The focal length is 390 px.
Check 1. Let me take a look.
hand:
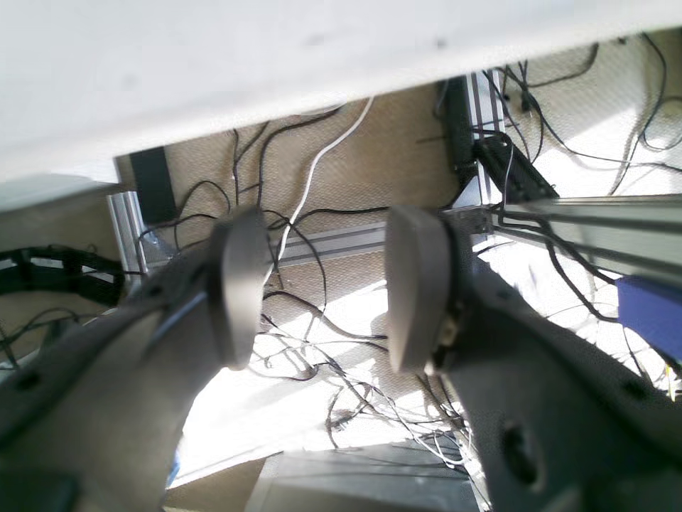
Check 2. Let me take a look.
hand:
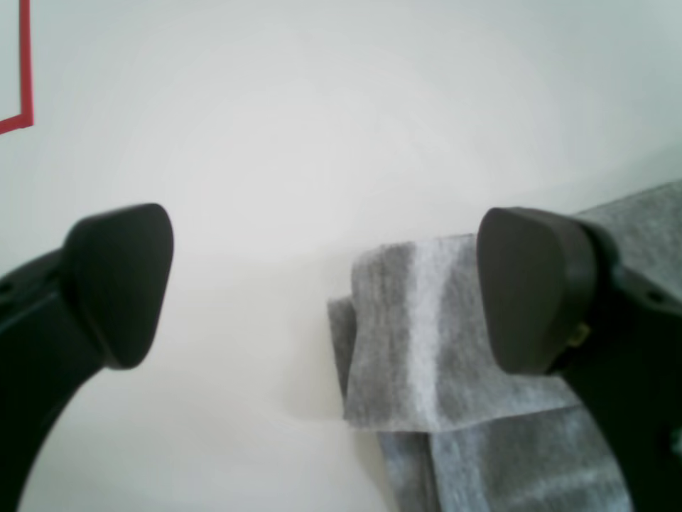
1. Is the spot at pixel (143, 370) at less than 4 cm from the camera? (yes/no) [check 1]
no
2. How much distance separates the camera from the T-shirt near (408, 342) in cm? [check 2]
approximately 15.8 cm
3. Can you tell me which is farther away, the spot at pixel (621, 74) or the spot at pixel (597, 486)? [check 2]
the spot at pixel (621, 74)
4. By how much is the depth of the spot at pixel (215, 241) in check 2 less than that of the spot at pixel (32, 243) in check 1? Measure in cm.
72.5 cm
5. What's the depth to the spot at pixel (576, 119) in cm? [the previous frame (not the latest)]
approximately 90.6 cm
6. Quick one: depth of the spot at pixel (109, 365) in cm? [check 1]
approximately 6.3 cm
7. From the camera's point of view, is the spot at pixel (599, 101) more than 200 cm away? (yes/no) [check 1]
no
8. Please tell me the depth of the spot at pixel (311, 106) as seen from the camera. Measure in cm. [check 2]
approximately 21.1 cm
